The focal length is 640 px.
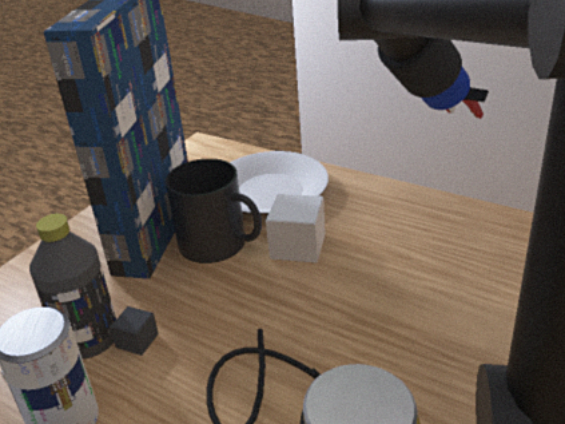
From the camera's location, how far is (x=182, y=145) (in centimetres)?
87.9

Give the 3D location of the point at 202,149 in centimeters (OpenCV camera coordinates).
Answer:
(-13.4, -10.5, 106.1)

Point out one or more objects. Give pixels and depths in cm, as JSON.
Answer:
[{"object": "cube", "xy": [295, 228], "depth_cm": 76.8}]

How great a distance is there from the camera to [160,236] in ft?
2.678

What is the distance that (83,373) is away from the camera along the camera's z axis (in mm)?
582

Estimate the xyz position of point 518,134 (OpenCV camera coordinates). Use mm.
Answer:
(427, -141, 1186)

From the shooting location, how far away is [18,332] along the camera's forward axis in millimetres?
548

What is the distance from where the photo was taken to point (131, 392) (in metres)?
0.643

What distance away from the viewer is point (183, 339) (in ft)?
2.298

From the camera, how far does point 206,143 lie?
1.075 meters

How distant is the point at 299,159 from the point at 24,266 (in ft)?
1.374

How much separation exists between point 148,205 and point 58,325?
248mm

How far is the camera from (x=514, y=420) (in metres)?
0.431
